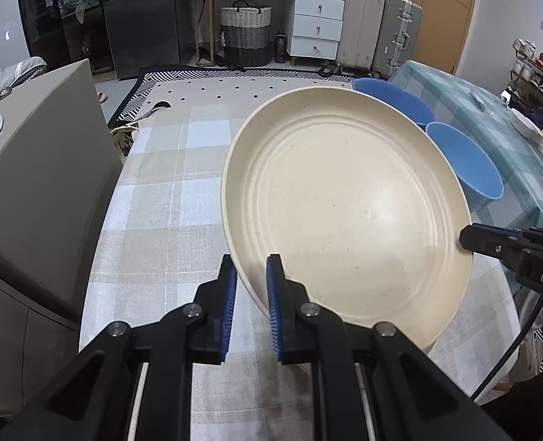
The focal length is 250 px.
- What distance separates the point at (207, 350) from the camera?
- About 0.068 metres.
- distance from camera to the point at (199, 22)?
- About 1.864 metres.
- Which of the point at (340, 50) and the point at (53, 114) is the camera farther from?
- The point at (340, 50).
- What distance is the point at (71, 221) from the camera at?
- About 0.464 metres.
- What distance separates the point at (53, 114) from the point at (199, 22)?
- About 2.406 metres.
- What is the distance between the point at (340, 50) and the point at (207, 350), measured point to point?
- About 2.834 metres.
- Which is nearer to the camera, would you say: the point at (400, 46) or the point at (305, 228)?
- The point at (305, 228).
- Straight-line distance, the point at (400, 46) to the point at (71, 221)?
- About 3.209 metres.
